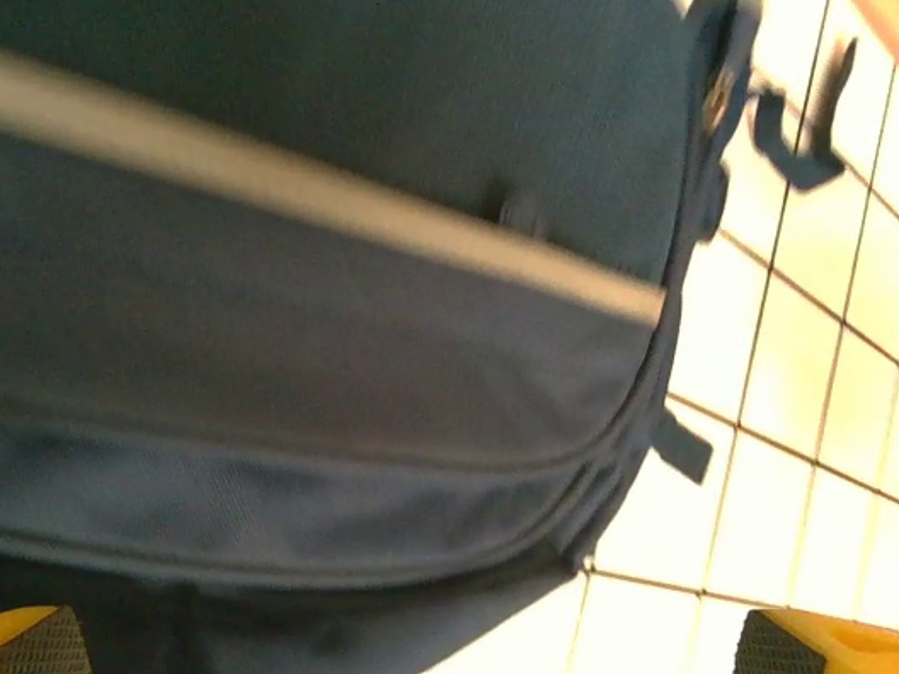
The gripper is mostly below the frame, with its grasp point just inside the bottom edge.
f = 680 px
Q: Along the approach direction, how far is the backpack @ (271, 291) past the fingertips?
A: About 72mm, forward only.
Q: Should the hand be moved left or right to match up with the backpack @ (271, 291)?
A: I'd say left.
